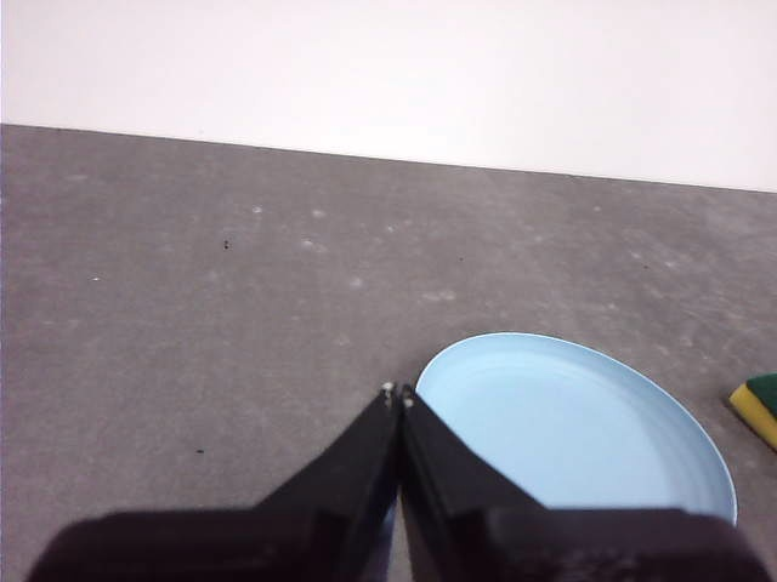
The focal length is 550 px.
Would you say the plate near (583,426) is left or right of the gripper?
right
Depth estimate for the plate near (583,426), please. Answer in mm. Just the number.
383
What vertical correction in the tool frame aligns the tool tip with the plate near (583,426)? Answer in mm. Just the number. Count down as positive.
151
